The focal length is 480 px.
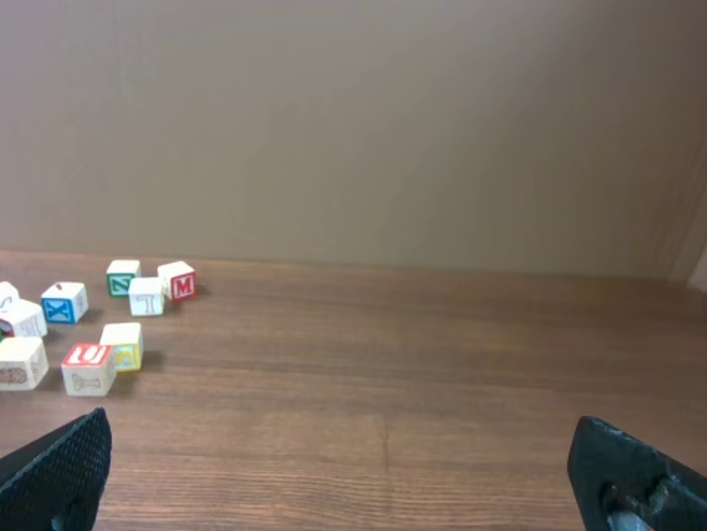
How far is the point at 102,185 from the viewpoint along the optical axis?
58.1 cm

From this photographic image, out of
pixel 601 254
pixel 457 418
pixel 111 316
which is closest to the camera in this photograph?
pixel 457 418

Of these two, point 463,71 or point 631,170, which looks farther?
point 631,170

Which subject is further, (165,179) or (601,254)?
(601,254)

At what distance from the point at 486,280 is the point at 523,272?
0.071 metres

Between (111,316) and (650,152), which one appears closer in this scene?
(111,316)

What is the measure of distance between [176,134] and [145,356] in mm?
276

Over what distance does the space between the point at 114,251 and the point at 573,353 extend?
56.6cm

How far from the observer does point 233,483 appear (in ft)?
1.026

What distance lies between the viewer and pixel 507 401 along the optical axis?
418mm

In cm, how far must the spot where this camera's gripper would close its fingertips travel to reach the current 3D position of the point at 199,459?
27.4

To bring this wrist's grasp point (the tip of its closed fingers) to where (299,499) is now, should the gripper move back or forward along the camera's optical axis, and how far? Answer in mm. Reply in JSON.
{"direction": "forward", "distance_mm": 212}

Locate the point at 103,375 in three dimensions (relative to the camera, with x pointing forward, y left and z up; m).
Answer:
(0.370, 0.197, -0.087)

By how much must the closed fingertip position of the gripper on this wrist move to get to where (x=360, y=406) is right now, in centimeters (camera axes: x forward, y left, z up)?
(29.8, -0.8, -8.1)

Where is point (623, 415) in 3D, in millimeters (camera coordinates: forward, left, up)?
(417, -233, -129)

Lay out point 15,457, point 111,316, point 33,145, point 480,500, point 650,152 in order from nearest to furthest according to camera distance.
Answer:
point 15,457
point 480,500
point 111,316
point 33,145
point 650,152

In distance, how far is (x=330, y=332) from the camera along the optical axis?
19.43 inches

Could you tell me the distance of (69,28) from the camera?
1.668 ft

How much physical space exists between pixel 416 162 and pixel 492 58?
147 mm

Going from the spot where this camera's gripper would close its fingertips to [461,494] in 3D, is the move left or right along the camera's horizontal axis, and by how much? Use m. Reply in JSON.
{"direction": "right", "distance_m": 0.075}

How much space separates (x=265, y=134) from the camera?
573mm

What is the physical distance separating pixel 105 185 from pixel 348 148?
30.5cm

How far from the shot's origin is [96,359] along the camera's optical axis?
1.212 ft

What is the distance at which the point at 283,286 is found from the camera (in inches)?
22.61

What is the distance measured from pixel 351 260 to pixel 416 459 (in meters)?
0.341

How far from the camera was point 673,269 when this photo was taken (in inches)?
27.44

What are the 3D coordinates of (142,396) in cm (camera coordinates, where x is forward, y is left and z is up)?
(38.0, 17.1, -10.5)
